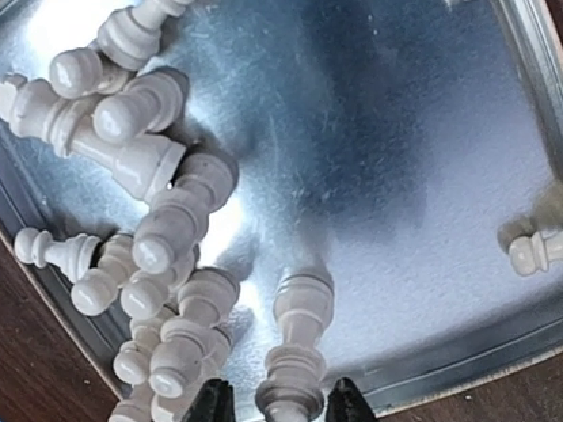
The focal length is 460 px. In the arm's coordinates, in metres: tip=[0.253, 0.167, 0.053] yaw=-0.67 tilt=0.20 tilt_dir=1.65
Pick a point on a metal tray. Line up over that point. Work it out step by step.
Metal tray: pixel (395, 121)
Where the gripper would land: (278, 398)
Offset right in the image ≈ 0.025 m
Offset up in the image ≈ 0.053 m
Image right, in the arm's axes = (cos(yaw), sin(yaw)) = (cos(-0.67), sin(-0.67)) = (0.784, -0.621)
Image up, in the arm's axes = (-sin(yaw), cos(yaw)) = (0.621, 0.784)
Move = offset right × image right + offset up × image up = 0.025 × (0.784, -0.621) + 0.053 × (0.621, 0.784) = (0.053, 0.026) m
Goal = tip + move = (0.253, 0.167) + (0.053, 0.026) = (0.306, 0.193) m
Distance to move = √(0.053² + 0.026²) = 0.059 m
Lined up before moving (within 0.02 m)? 0.059 ≥ 0.02, so no
